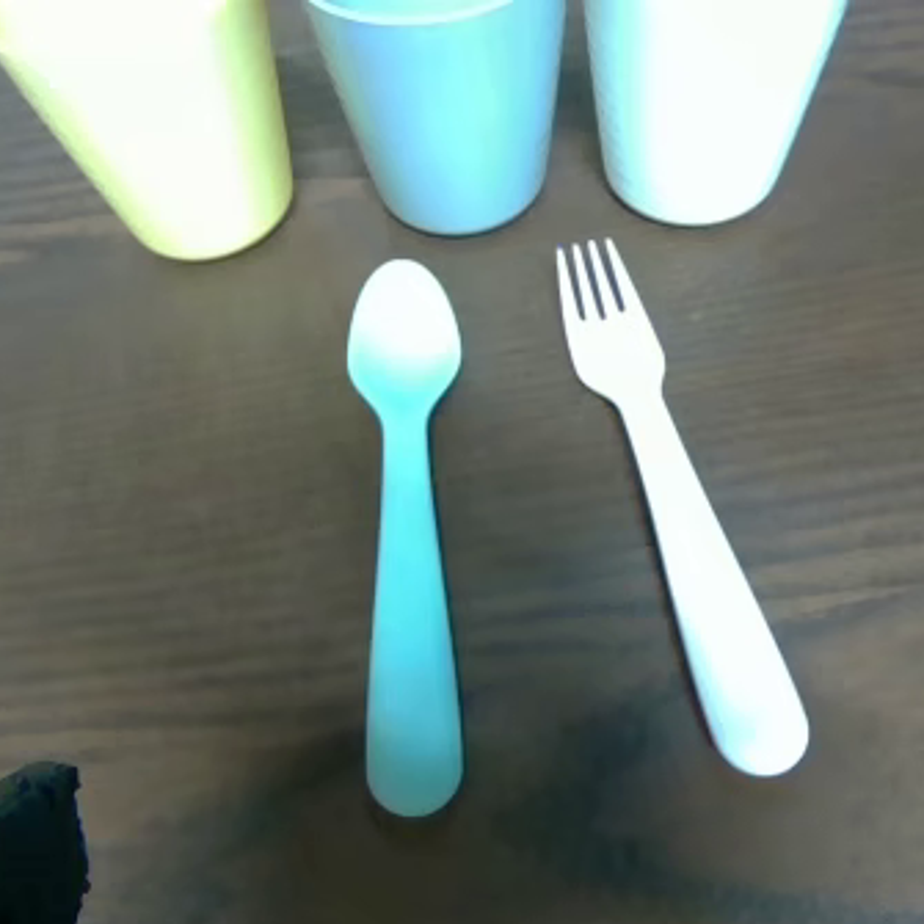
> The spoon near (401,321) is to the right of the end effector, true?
No
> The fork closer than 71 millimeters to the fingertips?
No
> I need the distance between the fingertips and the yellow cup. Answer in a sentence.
The Euclidean distance from the gripper fingertips to the yellow cup is 214 millimeters.
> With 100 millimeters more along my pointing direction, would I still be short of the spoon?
Yes
